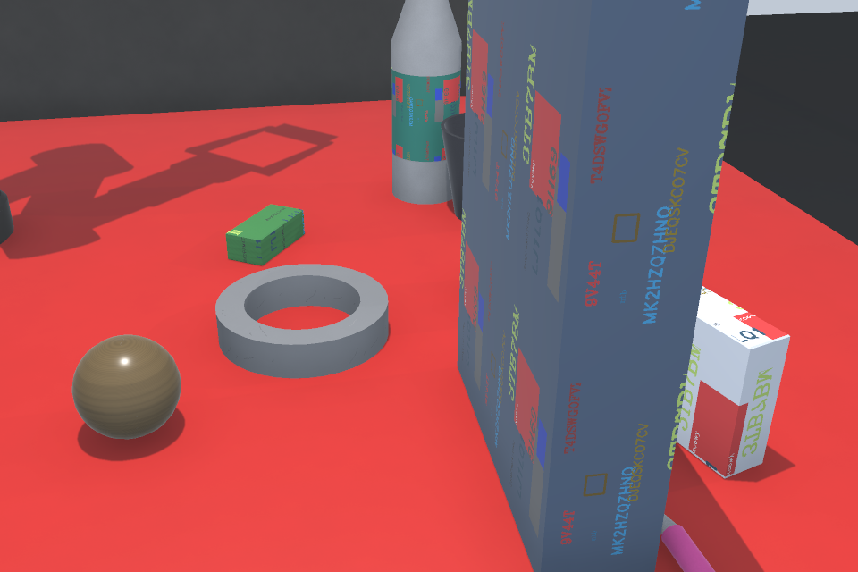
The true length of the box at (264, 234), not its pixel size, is 7.3 cm.
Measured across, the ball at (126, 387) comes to 5.5 cm.
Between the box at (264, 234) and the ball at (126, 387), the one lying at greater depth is the box.
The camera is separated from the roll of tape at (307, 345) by 55.5 cm.
